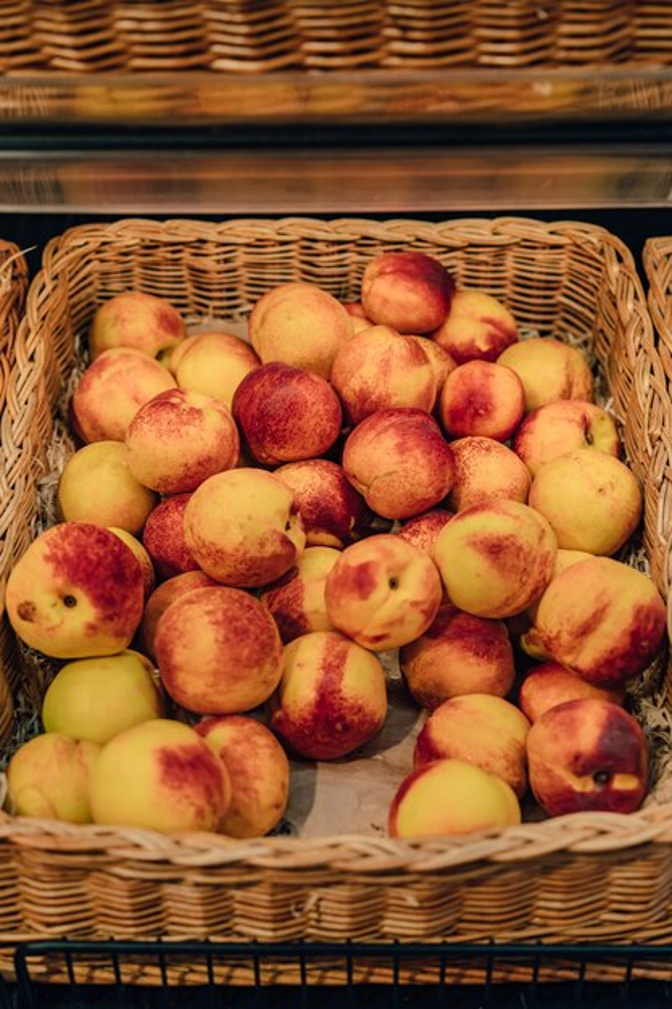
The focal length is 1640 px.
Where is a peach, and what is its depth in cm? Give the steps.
Location: (160, 780)
Opposite edges: (91, 774), (229, 785)
Size in the image = √((229 - 91)² + (785 - 774)²) = 138 px
Real size ≈ 7.0 cm
Depth = focal length × real size / size in the image = 1640 × 7.0 / 138 = 83.2 cm
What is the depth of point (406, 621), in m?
0.92
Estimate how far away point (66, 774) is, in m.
0.87
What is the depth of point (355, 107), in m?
0.90
